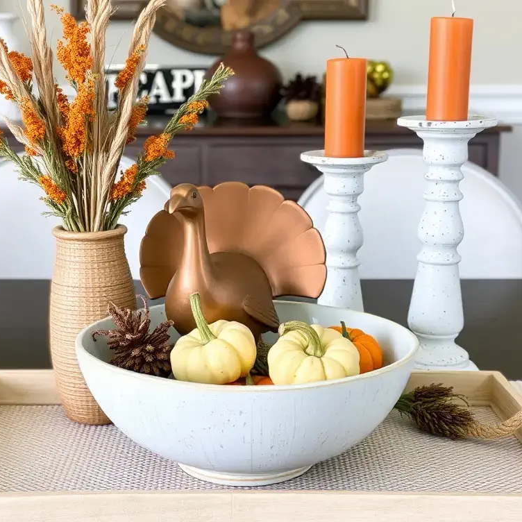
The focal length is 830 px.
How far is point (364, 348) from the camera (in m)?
0.714
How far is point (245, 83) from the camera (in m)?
2.422
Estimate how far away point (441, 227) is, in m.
0.898
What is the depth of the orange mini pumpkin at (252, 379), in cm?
67.9
